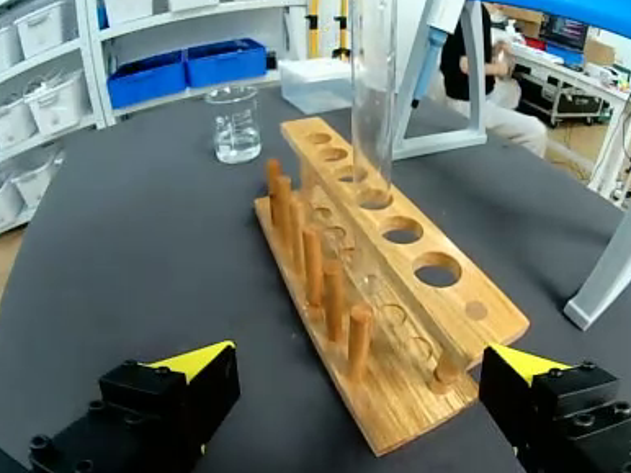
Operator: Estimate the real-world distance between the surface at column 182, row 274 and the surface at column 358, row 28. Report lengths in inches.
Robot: 8.9 inches
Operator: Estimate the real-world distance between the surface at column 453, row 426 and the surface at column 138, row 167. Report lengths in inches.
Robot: 18.3 inches
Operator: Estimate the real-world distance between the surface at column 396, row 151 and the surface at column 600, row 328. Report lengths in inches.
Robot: 11.6 inches
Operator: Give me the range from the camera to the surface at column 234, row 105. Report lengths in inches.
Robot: 14.3 inches
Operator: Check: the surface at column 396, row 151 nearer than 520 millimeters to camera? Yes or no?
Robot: Yes
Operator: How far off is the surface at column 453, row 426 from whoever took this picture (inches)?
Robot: 6.4 inches
